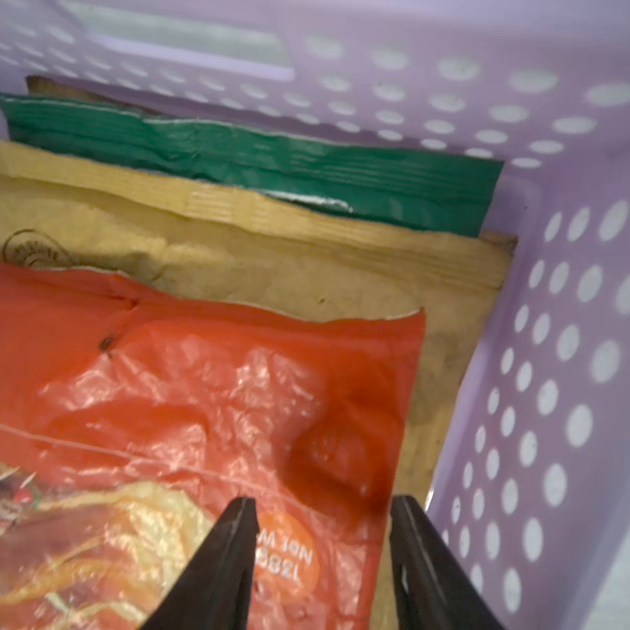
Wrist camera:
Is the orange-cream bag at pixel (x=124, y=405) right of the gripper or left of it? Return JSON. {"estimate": "left"}
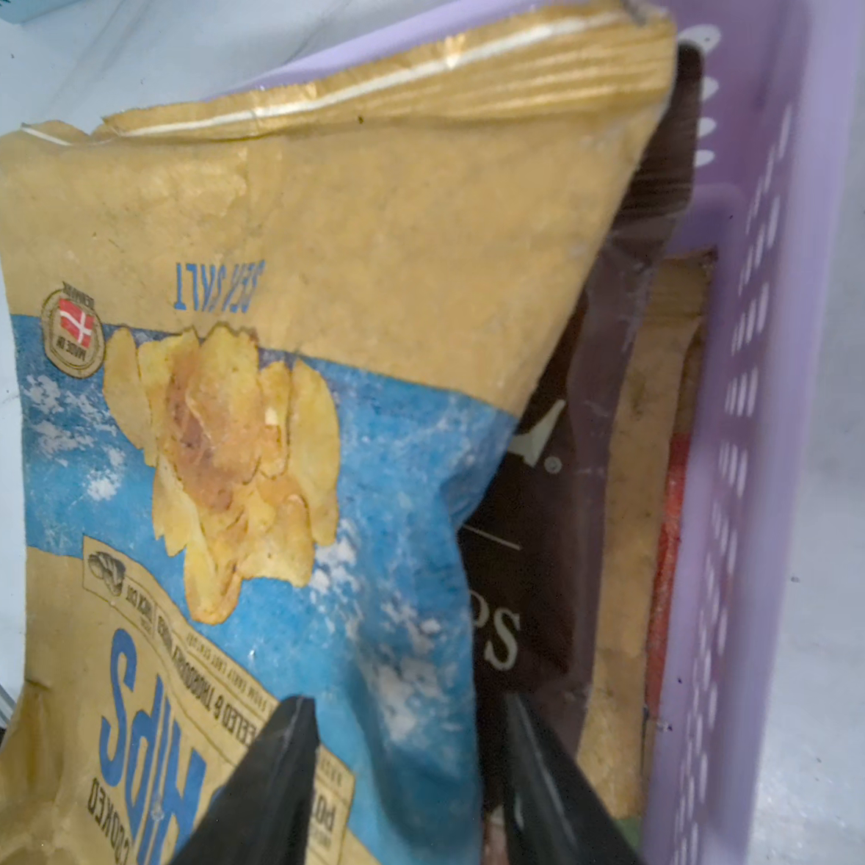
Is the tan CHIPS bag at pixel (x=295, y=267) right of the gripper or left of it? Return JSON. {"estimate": "left"}
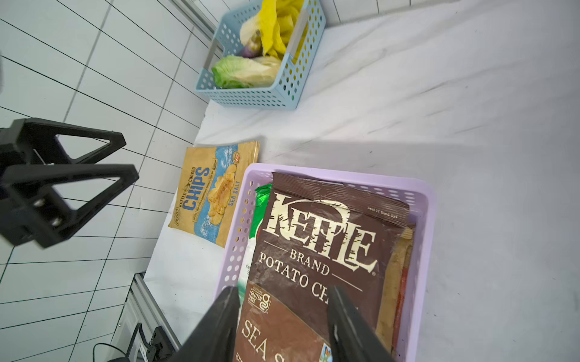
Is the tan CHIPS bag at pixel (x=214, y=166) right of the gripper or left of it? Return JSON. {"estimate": "left"}
